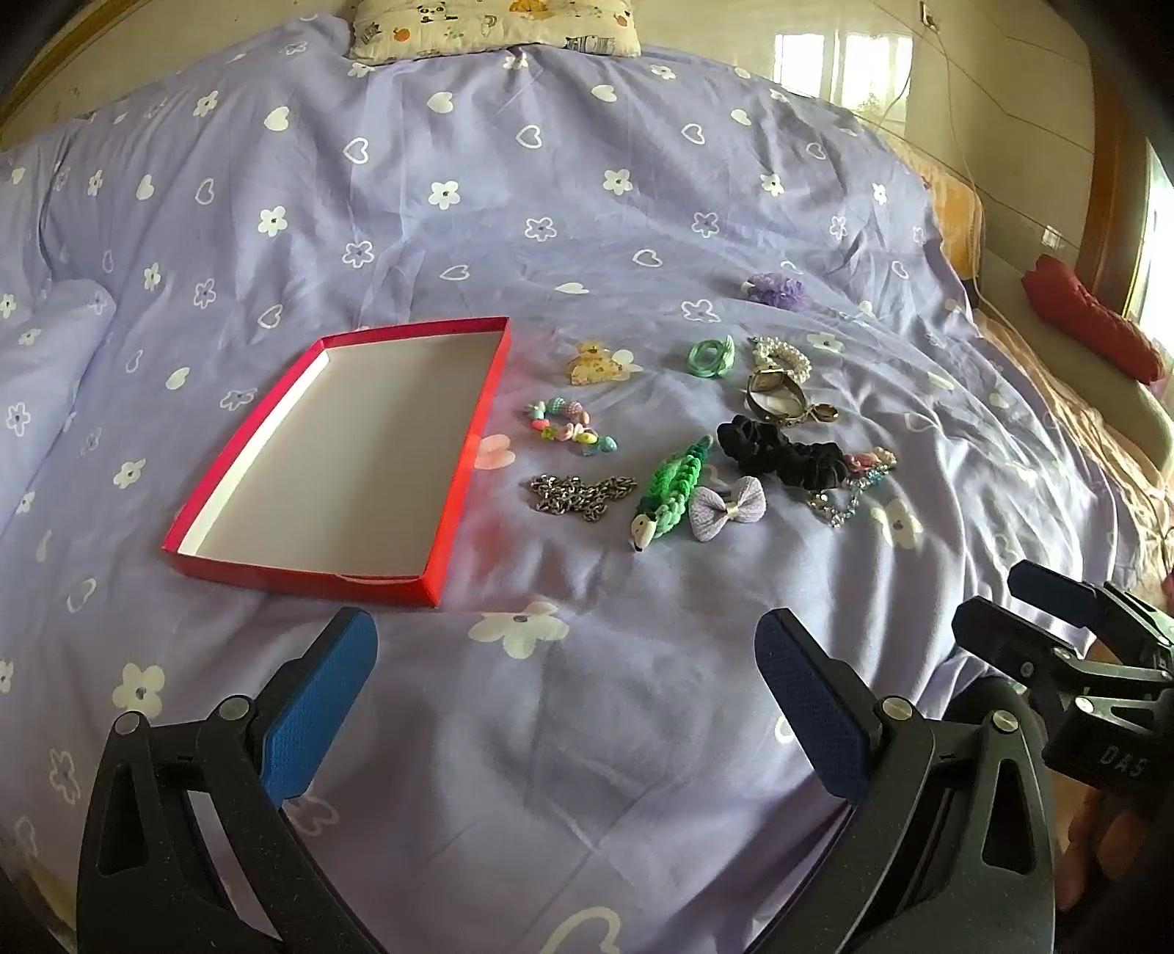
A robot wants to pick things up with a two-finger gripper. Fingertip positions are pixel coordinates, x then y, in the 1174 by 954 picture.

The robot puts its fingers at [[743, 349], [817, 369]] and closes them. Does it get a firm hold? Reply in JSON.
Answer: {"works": true}

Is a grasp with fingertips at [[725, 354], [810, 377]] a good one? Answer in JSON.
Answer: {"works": false, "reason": "slips"}

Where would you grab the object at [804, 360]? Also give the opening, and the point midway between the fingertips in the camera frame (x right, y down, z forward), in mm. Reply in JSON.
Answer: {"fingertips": [[736, 351], [825, 379]], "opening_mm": 89, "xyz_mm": [199, -110, 377]}

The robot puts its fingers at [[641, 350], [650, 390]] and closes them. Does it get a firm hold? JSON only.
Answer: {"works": false, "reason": "misses"}

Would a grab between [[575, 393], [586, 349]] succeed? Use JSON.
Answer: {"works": true}

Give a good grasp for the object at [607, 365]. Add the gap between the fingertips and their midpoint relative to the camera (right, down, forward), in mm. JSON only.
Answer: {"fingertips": [[559, 357], [643, 373]], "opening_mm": 74, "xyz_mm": [29, -99, 370]}

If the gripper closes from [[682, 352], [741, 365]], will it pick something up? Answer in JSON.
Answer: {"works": true}

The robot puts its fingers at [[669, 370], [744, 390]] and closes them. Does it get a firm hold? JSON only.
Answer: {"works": false, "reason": "misses"}

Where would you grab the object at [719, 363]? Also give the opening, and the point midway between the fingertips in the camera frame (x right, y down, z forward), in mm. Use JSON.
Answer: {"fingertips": [[677, 356], [743, 370]], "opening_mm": 59, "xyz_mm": [124, -104, 371]}

